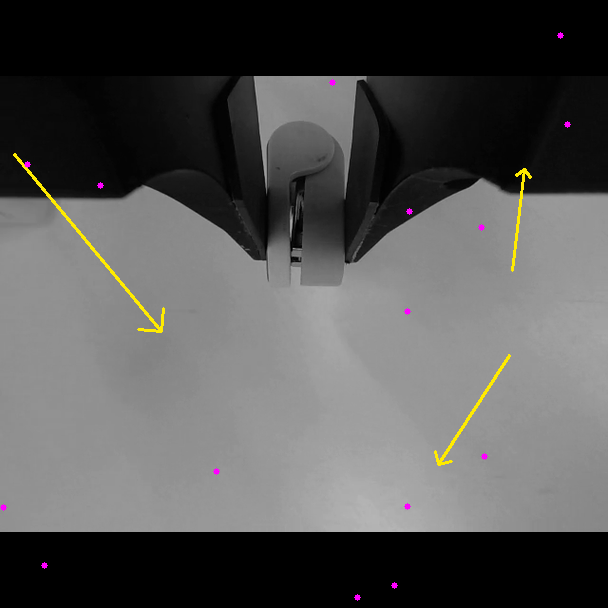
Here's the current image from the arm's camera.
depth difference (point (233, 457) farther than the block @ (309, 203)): 8.1 cm
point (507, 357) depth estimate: 18.7 cm
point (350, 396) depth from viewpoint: 20.2 cm
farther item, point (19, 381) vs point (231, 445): point (19, 381)
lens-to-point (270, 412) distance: 21.1 cm
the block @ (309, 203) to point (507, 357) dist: 13.1 cm
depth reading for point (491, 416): 18.3 cm
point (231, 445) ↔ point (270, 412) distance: 2.9 cm
